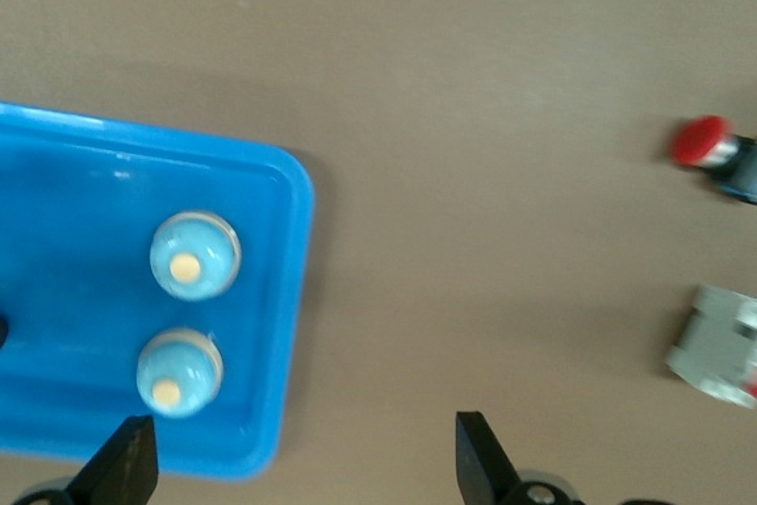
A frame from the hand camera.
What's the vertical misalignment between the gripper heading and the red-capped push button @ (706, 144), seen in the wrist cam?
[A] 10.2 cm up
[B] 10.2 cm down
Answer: [A] 10.2 cm up
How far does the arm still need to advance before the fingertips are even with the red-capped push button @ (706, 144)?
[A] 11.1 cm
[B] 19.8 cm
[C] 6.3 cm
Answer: [B] 19.8 cm
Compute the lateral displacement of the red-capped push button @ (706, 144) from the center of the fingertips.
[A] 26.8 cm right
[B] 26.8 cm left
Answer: [A] 26.8 cm right
